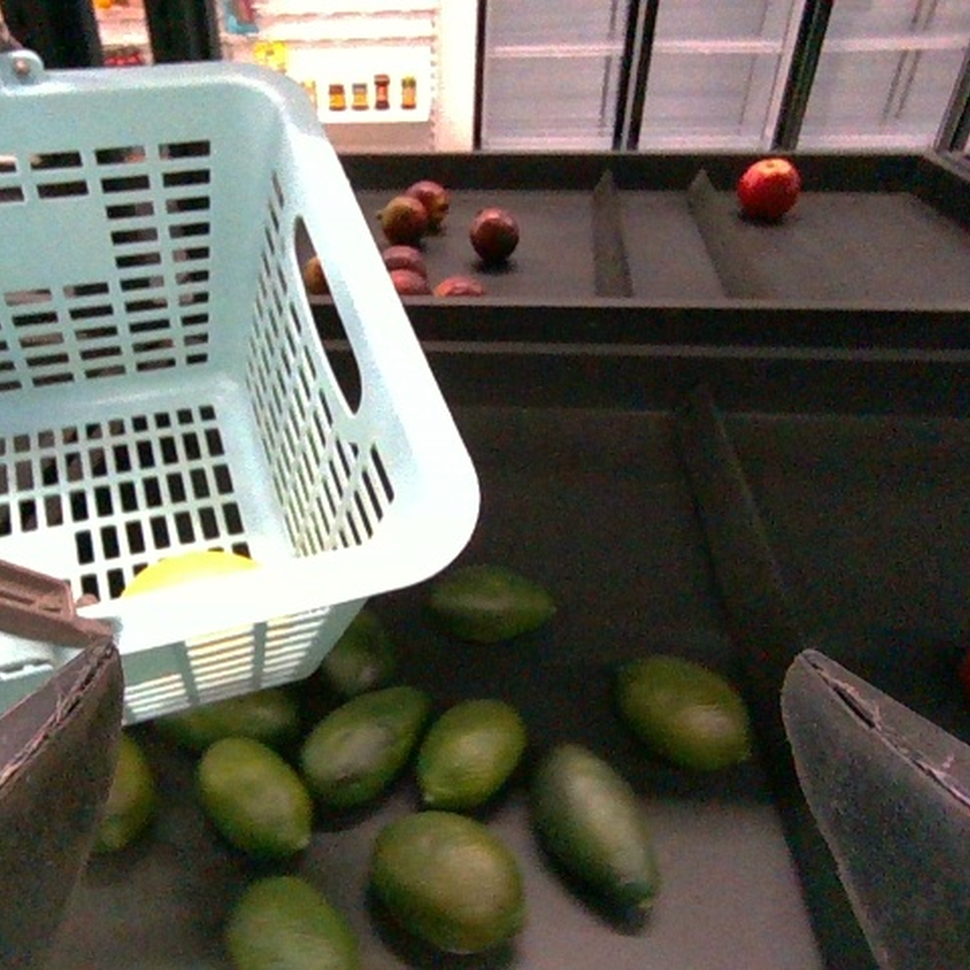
Q: How far must the arm move sideways so the gripper is aligned with the fruit bin at [29, 338]?
[A] 21 centimetres right [B] 21 centimetres left
A: [B]
Q: What's the depth to the fruit bin at [29, 338]?
[A] 29 centimetres [B] 46 centimetres
A: [B]
